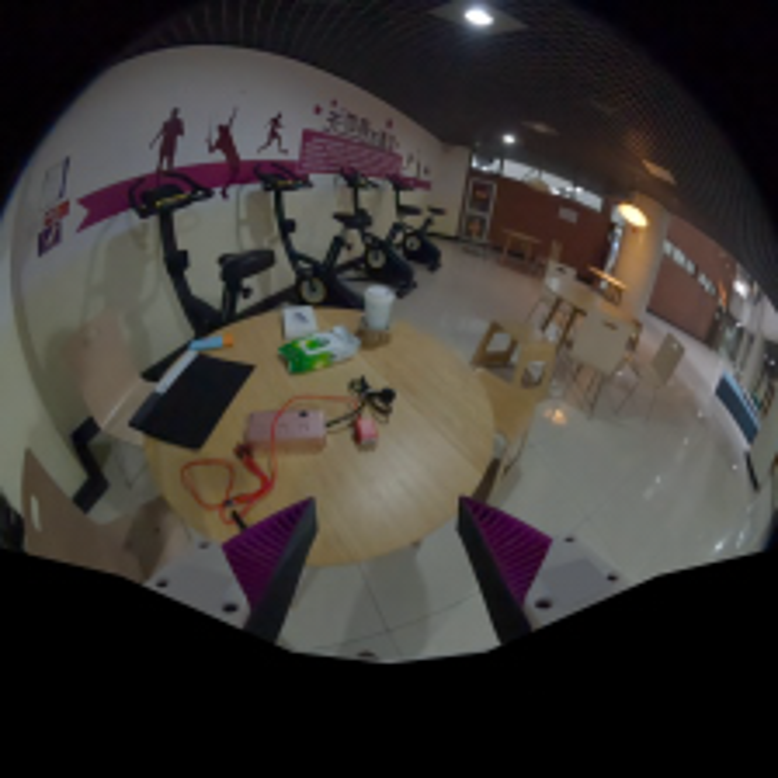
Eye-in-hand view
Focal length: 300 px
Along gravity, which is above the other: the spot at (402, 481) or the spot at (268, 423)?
The spot at (268, 423)
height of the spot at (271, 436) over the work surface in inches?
1.2in
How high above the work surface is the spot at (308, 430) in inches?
1.2in
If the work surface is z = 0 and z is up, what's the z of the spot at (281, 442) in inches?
0.9in
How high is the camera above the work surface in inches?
18.9in
